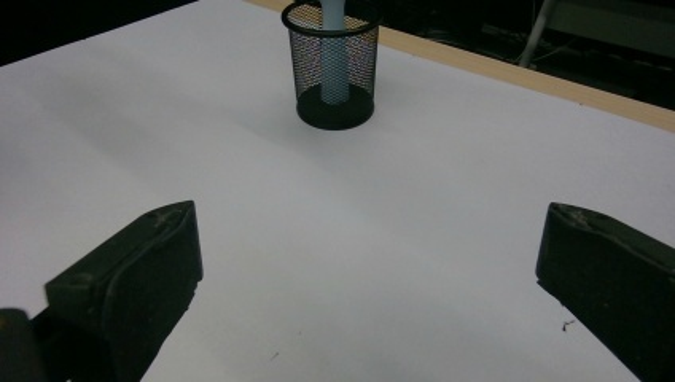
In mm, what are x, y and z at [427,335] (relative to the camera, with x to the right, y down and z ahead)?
(55, 88, 209)

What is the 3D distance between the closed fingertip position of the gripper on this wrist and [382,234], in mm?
152

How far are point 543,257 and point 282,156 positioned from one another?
260 mm

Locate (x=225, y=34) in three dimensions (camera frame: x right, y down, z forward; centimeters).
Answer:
(-16.3, -22.9, 50.3)

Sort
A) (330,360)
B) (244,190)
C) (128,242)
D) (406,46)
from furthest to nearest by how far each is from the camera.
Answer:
(406,46) > (244,190) > (330,360) > (128,242)

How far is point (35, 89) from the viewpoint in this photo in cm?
40.4

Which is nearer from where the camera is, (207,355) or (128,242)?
(128,242)

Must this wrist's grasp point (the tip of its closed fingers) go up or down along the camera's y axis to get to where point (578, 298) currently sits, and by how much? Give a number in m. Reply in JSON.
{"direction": "down", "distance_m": 0.018}

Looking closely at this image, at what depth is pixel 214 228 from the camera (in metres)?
0.266

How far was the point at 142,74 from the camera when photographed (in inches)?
16.84

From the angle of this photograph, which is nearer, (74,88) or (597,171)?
(597,171)

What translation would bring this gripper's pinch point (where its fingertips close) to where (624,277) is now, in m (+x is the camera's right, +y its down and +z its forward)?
(0.047, 0.010, -0.046)

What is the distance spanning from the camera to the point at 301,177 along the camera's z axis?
30.2 centimetres

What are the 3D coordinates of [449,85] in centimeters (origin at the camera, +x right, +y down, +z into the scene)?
(13.1, -12.2, 40.1)

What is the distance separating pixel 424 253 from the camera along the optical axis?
247 millimetres

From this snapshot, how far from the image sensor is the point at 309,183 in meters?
0.296

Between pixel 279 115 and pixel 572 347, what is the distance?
310 millimetres

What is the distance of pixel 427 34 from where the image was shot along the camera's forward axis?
6.244 ft

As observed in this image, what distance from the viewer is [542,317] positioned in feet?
0.706

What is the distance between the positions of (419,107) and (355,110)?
3.09 inches

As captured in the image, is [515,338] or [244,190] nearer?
[515,338]

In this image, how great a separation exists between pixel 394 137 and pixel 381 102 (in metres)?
0.061

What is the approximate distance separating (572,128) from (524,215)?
0.140m

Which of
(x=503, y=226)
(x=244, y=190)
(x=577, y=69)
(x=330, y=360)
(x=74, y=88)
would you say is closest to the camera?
(x=330, y=360)

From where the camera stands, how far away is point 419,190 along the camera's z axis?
29.0cm

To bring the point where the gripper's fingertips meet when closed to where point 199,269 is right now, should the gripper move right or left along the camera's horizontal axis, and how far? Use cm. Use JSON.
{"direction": "left", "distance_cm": 4.2}

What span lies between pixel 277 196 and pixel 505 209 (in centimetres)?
18.4
